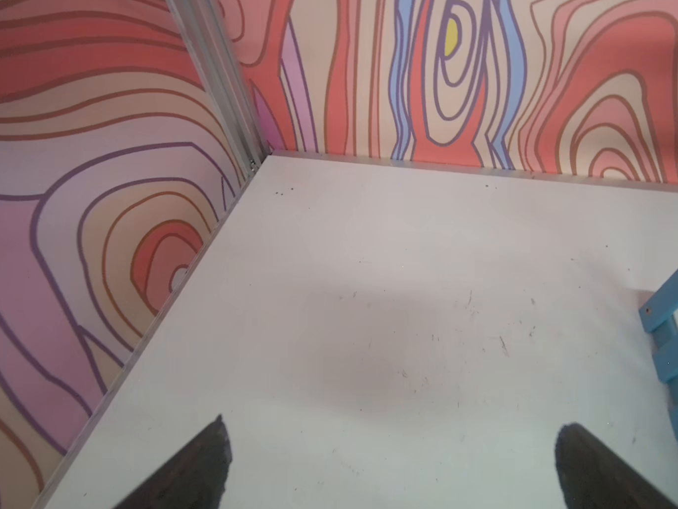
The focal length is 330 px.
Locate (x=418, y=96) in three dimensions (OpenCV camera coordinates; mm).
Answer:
(96, -175, 383)

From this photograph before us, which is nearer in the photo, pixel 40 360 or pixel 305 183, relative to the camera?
pixel 40 360

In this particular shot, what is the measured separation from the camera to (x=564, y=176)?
0.382 meters

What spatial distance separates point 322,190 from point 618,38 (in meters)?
0.340

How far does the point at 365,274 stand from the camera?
32.9 cm

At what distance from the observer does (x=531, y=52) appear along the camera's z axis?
31.7 centimetres

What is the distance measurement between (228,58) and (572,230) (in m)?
0.440

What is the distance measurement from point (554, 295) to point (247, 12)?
433 mm

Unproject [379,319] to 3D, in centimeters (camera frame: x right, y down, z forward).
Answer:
(3.8, 5.4, 29.7)

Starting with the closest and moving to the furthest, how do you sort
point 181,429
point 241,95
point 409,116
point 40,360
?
point 181,429, point 40,360, point 409,116, point 241,95

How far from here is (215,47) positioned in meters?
0.417

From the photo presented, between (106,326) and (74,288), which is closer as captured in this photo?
(74,288)

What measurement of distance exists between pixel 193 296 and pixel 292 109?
0.252 meters

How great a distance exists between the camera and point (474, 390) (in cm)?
24.6

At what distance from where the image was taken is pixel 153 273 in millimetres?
384

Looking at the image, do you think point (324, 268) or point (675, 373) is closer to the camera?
point (675, 373)

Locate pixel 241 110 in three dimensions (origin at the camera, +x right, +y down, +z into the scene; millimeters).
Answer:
(-124, -177, 460)

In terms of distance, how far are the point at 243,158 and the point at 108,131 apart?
0.181 metres

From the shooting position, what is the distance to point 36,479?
29.9 centimetres

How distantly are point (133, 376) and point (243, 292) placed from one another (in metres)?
0.105

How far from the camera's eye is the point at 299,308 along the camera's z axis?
32.0cm

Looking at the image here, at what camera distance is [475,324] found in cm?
27.7

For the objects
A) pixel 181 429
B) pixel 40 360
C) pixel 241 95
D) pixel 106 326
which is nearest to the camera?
pixel 181 429
